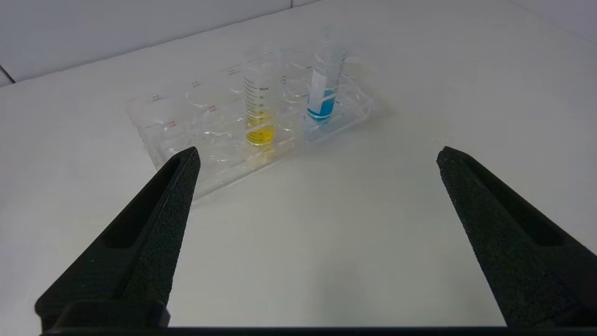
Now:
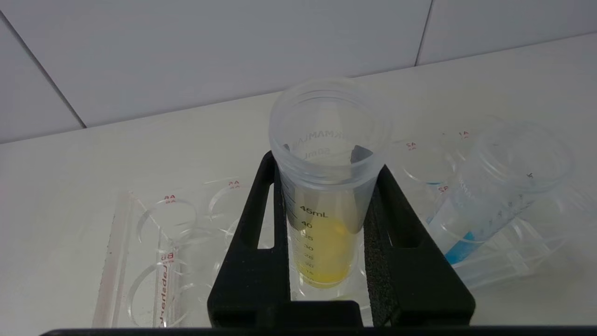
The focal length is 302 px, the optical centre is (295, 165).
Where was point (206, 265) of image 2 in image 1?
[173, 151]
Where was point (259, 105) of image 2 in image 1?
[170, 43]
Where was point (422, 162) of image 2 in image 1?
[299, 66]
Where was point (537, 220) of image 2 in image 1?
[365, 88]
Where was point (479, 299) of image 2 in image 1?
[340, 130]
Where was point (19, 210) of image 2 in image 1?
out of view
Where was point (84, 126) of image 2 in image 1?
out of view
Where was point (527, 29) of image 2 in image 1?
out of view
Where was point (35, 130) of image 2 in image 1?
out of view
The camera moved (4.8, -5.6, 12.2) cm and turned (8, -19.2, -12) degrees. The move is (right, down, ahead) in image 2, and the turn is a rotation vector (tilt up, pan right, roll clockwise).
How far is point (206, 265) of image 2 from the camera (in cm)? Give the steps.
Match in image 1: (173, 151)
Lens distortion: small
Without the rotation = (173, 151) rotated by (-8, 19.2, 12) degrees = (281, 180)
Shift in y = 180 - 265 = -85 px
Pixels from centre = 180 - 165 = 15 px
Depth = (focal length * move down - pixels from centre * move ahead) / shift = (302 * (-5.6) - 15 * 12.2) / (-85) = (-1691.2 - 183) / (-85) = -1874.2 / (-85) = 22.0 cm
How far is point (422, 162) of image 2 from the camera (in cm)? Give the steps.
Match in image 1: (299, 66)
Lens distortion: small
Without the rotation = (299, 66) rotated by (-8, 19.2, 12) degrees = (420, 120)
Shift in y = 120 - 162 = -42 px
Pixels from centre = 120 - 165 = -45 px
Depth = (focal length * move down - pixels from centre * move ahead) / shift = (302 * (-5.6) - (-45) * 12.2) / (-42) = (-1691.2 - (-549)) / (-42) = -1142.2 / (-42) = 27.2 cm
